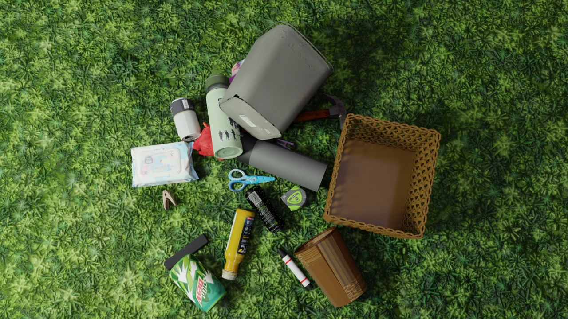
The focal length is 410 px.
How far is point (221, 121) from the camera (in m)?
1.057
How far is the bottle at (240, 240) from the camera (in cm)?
109.8
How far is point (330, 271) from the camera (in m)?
0.973
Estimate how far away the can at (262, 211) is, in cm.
110.9
